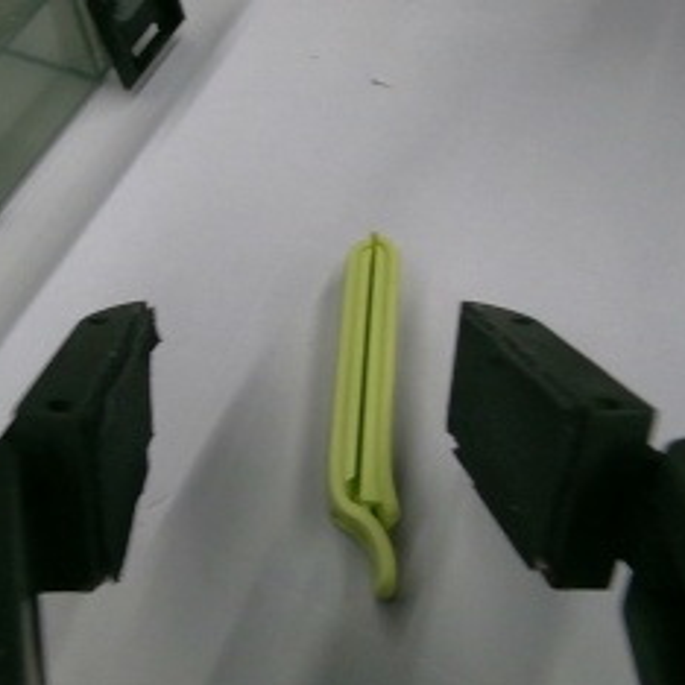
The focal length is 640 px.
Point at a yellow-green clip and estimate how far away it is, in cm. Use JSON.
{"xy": [361, 469], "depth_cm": 11.3}
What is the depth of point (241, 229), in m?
0.14
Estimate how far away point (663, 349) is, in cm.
12.7
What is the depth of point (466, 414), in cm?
9.7
